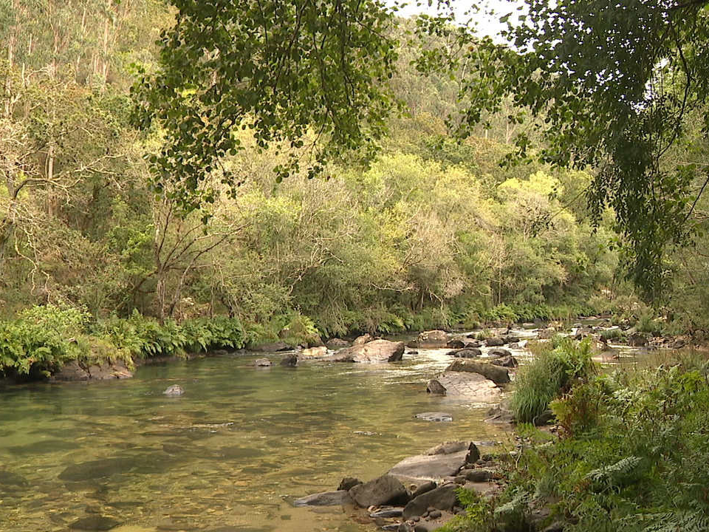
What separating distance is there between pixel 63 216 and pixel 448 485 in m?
26.8

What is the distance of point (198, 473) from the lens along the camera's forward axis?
38.0 ft

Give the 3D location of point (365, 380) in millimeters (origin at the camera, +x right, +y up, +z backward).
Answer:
(325, -3273, -22906)

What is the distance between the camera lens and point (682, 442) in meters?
7.08

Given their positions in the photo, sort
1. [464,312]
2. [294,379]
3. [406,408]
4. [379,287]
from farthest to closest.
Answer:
1. [464,312]
2. [379,287]
3. [294,379]
4. [406,408]

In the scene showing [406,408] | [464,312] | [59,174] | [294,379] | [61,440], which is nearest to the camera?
[61,440]

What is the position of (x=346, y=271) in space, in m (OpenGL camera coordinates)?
(-0.41, -0.27, -38.75)

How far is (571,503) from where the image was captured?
6.69 meters

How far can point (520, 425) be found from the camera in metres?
7.92

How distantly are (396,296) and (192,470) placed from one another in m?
34.7

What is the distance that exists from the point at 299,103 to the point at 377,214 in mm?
36895

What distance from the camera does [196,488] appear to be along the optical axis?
34.9 ft

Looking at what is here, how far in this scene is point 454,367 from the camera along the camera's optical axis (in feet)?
71.5

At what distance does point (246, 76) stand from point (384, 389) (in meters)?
14.9

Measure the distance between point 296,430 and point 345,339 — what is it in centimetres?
2436

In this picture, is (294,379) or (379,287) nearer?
(294,379)

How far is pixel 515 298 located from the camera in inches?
2319

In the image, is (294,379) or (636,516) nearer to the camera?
(636,516)

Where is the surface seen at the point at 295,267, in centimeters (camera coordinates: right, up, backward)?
(-278, -5, -3754)

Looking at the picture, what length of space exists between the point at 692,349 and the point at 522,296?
1672 inches

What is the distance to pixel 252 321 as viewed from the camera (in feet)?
116

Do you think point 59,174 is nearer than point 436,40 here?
No

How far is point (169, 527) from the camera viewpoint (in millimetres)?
8772
